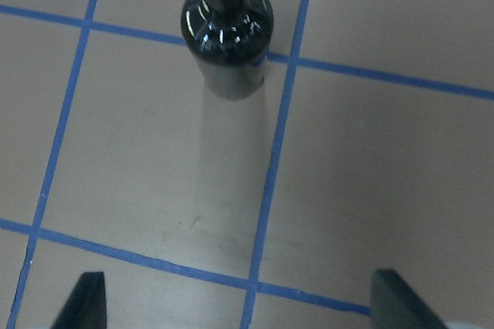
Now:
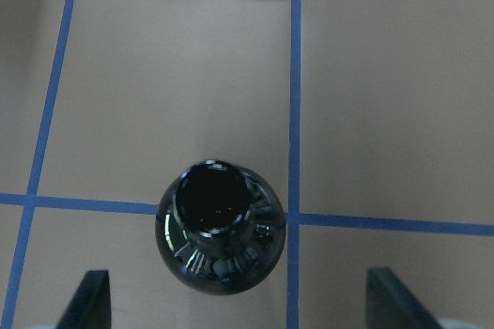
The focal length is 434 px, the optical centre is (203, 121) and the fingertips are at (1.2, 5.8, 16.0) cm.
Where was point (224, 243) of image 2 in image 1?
out of view
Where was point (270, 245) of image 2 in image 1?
[258, 39]
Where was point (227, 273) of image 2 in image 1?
[228, 50]
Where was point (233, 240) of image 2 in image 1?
out of view
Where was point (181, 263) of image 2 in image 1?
[199, 43]
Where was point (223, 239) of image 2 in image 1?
out of view
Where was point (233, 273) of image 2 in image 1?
[231, 50]
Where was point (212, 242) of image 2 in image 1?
out of view
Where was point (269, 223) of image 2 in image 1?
[260, 24]
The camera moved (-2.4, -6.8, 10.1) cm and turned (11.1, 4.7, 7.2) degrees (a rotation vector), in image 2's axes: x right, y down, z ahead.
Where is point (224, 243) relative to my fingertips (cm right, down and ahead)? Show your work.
Match in image 1: out of view, so can't triangulate
Estimated depth ≈ 16.8 cm
Right of the camera = (x − centre x) × depth ÷ focal length = (224 − 203) × 16.8 ÷ 434 = 0.8 cm
Down from the camera = (y − centre y) × depth ÷ focal length = (243 − 121) × 16.8 ÷ 434 = 4.7 cm
Offset = (right, down, depth) − fingertips = (0.8, 4.7, 16.8) − (1.2, 5.8, 16.0) = (-0.4, -1.1, 0.8) cm
Between the fingers? maybe
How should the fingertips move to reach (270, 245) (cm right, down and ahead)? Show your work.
Match in image 1: (258, 39)
Lens distortion: small
With the camera's turn undone = (258, 39) rotated by (-11.1, -4.7, -7.2) degrees = (216, 120)
Disparity in y = 120 − 245 = -125 px
Pixels from centre = 120 − 121 = -1 px
Depth = (focal length × move down − pixels from centre × move ahead) ÷ disparity = (434 × (-6.8) − (-1) × 10.1) ÷ (-125) = (-2951.2 − (-10.1)) ÷ (-125) = -2941.1 ÷ (-125) = 23.5 cm
Right of the camera = (x − centre x) × depth ÷ focal length = (270 − 203) × 23.5 ÷ 434 = 3.6 cm
Down from the camera = (y − centre y) × depth ÷ focal length = (245 − 121) × 23.5 ÷ 434 = 6.7 cm
Offset = (right, down, depth) − fingertips = (3.6, 6.7, 23.5) − (1.2, 5.8, 16.0) = (2.4, 0.9, 7.5) cm
Between the fingers? no
